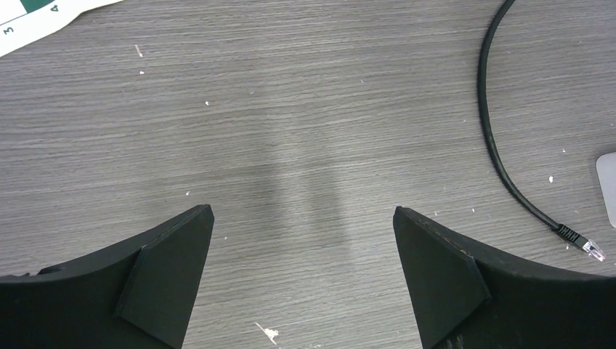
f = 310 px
| the plug at (585, 246) approach depth from the jaw tips | 1.8 inches |
| required lateral move for the plug at (585, 246) | right |
